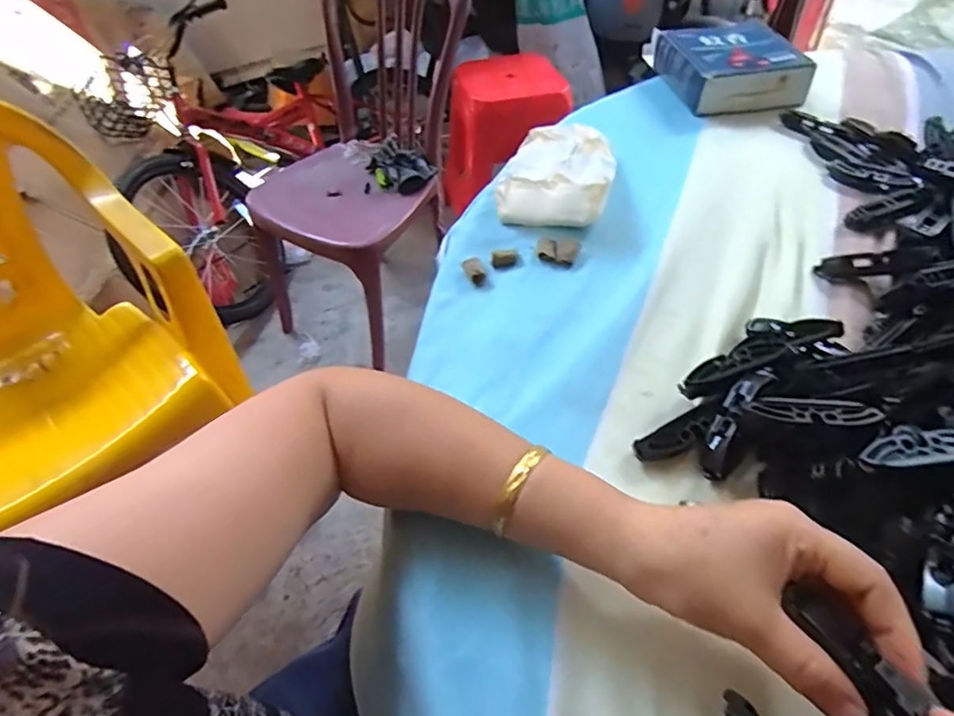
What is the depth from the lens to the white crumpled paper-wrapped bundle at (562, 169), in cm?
53.9
